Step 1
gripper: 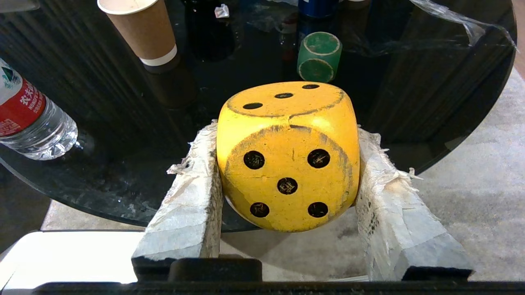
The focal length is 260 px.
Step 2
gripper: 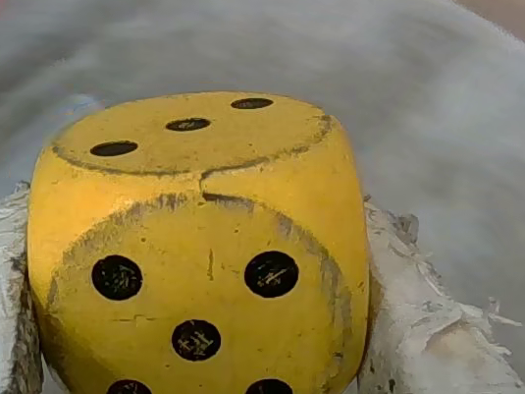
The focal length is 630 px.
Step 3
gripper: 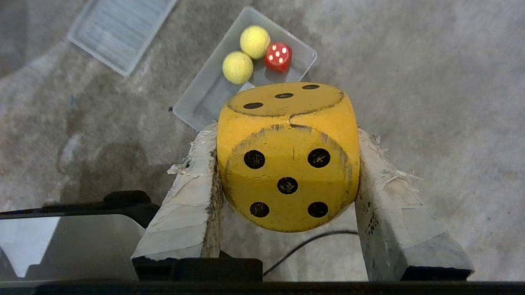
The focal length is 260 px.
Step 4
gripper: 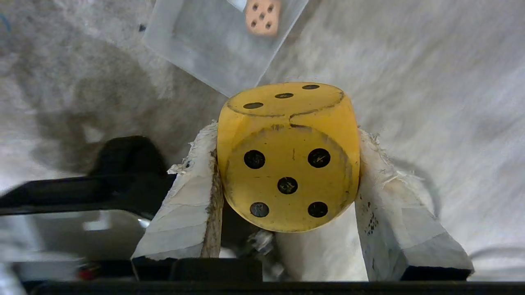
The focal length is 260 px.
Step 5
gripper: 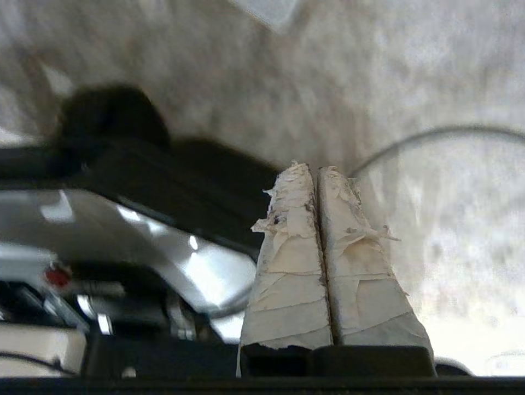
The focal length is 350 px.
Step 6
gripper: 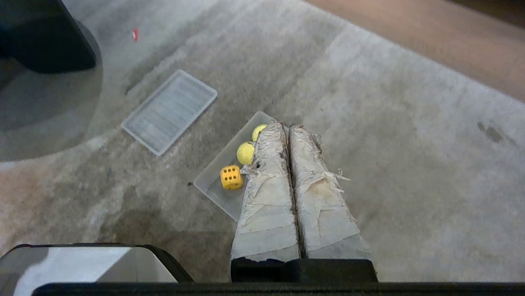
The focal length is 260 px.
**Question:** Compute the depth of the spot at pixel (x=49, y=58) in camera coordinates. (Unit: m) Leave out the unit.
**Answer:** 0.89

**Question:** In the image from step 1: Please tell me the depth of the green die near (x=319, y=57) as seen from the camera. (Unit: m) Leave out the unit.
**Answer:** 0.32

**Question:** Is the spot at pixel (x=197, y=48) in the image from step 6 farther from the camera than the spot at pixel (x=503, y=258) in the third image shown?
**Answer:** Yep.

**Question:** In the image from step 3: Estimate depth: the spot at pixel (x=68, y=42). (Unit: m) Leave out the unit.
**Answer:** 0.64

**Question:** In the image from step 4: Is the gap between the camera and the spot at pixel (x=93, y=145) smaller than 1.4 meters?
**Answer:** Yep.

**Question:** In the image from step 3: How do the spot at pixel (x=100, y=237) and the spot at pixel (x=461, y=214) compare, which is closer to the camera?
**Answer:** spot at pixel (x=100, y=237)

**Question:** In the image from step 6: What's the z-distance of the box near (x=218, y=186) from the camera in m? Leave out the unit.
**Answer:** 0.72

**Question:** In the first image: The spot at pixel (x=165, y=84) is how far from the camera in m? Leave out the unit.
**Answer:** 0.38

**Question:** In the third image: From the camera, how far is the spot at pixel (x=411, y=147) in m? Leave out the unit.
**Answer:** 0.57

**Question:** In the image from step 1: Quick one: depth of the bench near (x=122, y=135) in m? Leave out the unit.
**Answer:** 0.34

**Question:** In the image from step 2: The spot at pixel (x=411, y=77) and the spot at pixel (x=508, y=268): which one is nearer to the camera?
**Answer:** spot at pixel (x=508, y=268)

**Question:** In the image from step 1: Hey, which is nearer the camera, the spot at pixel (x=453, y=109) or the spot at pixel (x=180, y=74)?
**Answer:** spot at pixel (x=453, y=109)

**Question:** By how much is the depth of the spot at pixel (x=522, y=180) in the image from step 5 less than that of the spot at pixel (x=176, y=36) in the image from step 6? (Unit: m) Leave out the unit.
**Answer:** 0.53

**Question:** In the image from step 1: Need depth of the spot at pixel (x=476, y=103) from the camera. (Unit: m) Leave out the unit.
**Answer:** 0.33

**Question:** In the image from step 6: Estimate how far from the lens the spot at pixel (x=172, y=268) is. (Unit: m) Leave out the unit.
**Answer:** 0.43

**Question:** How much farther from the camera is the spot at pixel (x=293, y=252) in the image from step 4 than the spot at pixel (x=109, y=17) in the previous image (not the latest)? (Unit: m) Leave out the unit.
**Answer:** 0.25

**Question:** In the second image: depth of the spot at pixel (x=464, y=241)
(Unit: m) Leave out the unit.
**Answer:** 0.84

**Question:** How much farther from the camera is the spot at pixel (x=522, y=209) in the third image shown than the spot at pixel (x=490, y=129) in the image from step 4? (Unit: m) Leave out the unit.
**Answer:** 0.08

